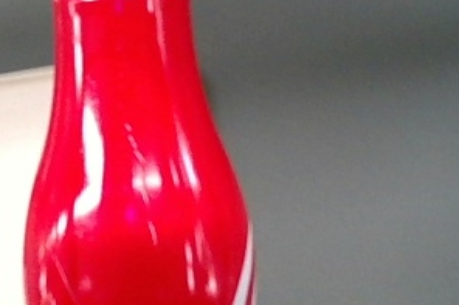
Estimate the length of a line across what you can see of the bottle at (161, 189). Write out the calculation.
Real size ~ 4.1 cm
Endpoints: (34, 193), (240, 187)
Apparent size = sqrt((240 - 34)**2 + (193 - 187)**2) = 206 px
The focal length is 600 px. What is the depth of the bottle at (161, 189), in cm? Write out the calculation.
Depth = focal length * real size / apparent size = 600 * 4.1 / 206 = 11.9 cm
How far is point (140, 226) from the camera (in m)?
0.109
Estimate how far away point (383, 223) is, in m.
0.426
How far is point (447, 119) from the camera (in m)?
0.422
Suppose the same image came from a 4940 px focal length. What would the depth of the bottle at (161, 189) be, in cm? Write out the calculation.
Depth = focal length * real size / apparent size = 4940 * 4.1 / 206 = 98.3 cm
